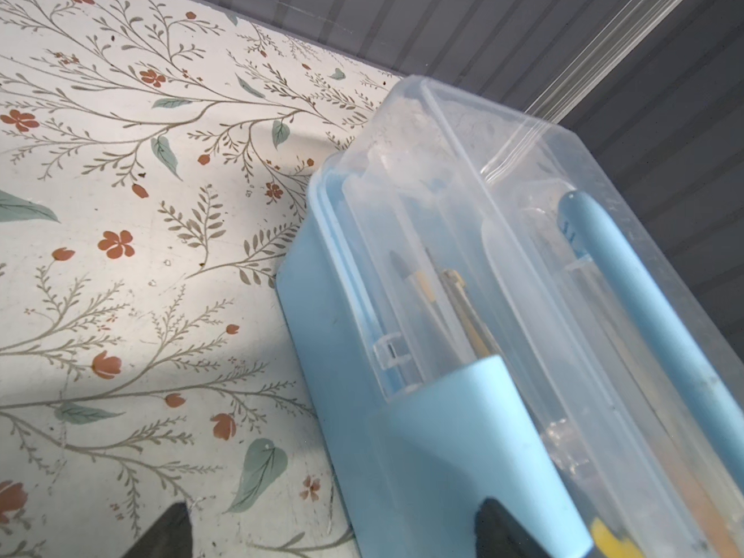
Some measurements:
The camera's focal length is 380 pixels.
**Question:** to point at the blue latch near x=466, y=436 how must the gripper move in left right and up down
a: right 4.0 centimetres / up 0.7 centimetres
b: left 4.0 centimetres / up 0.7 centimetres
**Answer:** a

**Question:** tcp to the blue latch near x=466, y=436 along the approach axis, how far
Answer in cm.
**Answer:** 2.1 centimetres.

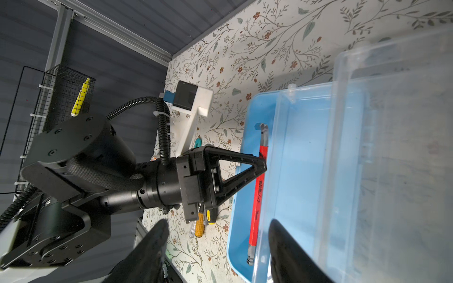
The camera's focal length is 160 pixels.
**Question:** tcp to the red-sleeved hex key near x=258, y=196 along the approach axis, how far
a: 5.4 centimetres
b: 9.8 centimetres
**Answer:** b

